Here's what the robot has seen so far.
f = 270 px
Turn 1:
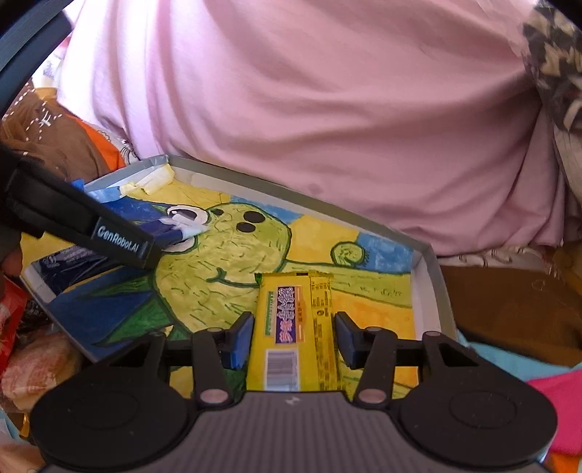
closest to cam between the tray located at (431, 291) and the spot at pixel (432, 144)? The tray located at (431, 291).
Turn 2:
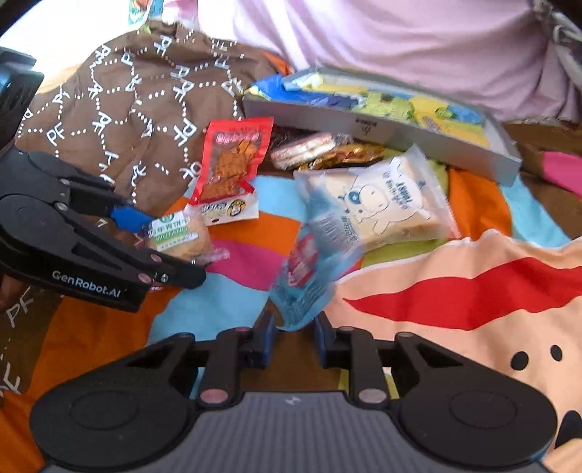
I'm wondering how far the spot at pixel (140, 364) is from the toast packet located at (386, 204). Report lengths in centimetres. 21.4 cm.
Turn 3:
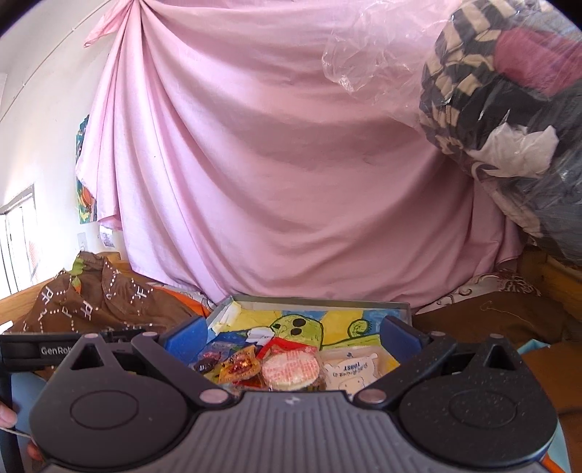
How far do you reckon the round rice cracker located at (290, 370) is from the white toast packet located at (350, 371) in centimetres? 7.4 cm.
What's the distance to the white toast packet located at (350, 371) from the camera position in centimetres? 30.4 cm.
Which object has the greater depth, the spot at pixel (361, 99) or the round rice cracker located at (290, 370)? The spot at pixel (361, 99).
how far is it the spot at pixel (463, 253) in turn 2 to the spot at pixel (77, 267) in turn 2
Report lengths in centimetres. 26.8 cm.
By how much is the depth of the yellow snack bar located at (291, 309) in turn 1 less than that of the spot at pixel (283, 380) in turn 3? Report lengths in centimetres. 14.4 cm.
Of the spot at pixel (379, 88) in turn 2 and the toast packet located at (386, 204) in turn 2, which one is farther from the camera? The spot at pixel (379, 88) in turn 2.
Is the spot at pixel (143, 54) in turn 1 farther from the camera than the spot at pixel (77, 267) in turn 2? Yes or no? Yes.
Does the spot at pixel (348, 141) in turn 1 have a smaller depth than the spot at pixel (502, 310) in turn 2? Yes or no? No.
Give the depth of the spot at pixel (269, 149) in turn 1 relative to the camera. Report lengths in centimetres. 28.9 cm.
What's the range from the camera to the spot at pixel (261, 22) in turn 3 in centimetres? 40.6 cm.
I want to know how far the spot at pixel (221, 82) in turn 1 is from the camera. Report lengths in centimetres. 27.2 cm.
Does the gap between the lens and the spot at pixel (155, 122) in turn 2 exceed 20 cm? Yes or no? Yes.
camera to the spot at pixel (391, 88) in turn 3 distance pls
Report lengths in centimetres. 33.7 cm.
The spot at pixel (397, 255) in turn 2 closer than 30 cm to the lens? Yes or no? Yes.
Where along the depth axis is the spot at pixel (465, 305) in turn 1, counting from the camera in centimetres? 20.2 cm.
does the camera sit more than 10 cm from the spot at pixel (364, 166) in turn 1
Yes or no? Yes.
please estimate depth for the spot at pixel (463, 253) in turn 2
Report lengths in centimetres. 20.7 cm.
